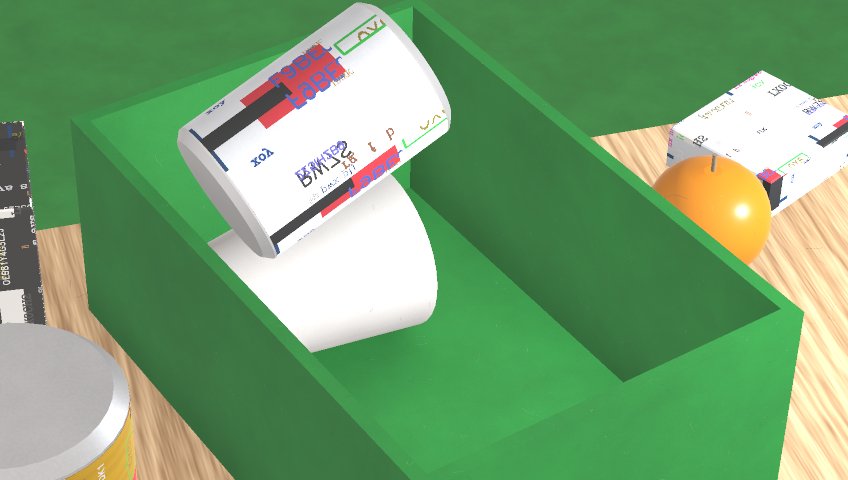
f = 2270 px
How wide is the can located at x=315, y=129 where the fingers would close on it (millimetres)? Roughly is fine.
approximately 73 millimeters

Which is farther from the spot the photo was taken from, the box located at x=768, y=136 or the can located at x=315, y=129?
the box

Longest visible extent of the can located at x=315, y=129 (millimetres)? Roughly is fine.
approximately 121 millimeters

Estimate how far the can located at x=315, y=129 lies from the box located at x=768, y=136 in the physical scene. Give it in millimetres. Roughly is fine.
approximately 325 millimeters

